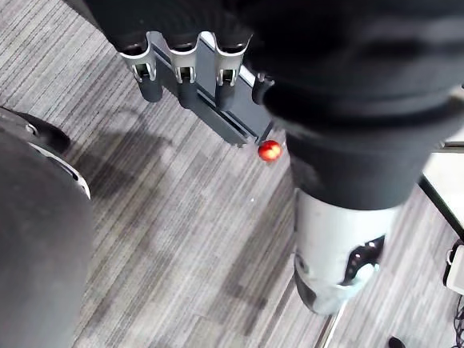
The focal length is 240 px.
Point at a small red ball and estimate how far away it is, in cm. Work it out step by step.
Location: (269, 151)
Edge pixels: (261, 159), (278, 142)
Size in the image = √((278 - 261)² + (159 - 142)²) = 24 px
True size ≈ 6.2 cm
Depth = focal length · true size / size in the image = 240 · 6.2 / 24 = 62.0 cm
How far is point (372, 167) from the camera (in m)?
0.07
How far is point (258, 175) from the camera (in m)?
0.71
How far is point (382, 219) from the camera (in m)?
0.09
